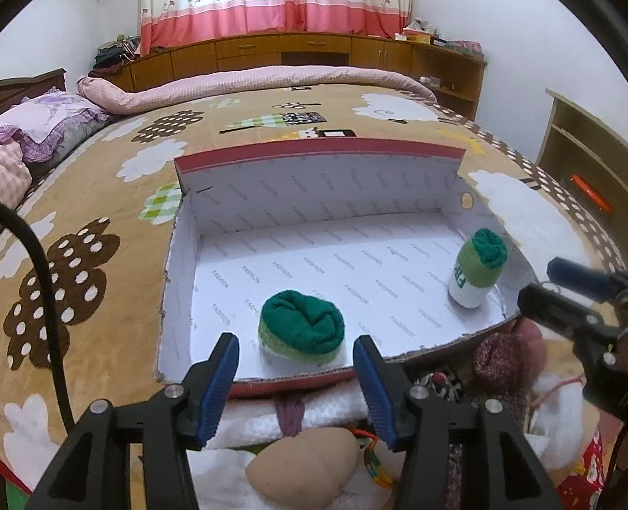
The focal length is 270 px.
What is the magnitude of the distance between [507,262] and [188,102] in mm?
1123

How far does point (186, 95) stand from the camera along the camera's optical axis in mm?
836

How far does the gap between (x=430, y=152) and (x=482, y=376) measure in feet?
0.653

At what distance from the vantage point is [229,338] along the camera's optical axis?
0.352ft

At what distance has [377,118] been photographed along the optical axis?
580 mm

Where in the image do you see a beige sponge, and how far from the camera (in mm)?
(305, 470), 85 mm

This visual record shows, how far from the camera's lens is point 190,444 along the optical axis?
0.184 ft

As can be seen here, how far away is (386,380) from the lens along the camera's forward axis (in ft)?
0.269

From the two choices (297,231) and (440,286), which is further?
(297,231)

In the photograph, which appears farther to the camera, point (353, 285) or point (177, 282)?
point (353, 285)

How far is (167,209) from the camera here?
1.010ft

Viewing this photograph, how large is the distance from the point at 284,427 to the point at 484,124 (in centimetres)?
221.0

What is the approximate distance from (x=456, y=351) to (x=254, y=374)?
0.142 m

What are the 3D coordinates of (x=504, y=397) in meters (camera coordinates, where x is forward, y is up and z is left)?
(0.110, -0.081, -0.116)

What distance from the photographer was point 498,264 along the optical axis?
16.4 cm

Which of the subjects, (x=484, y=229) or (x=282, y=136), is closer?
(x=484, y=229)

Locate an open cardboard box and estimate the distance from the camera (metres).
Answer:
(305,201), 0.252 metres

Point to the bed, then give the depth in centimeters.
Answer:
[87, 217], 31.2 centimeters

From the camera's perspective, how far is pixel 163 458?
42 millimetres

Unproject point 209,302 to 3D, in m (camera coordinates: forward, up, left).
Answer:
(0.199, -0.037, 0.083)
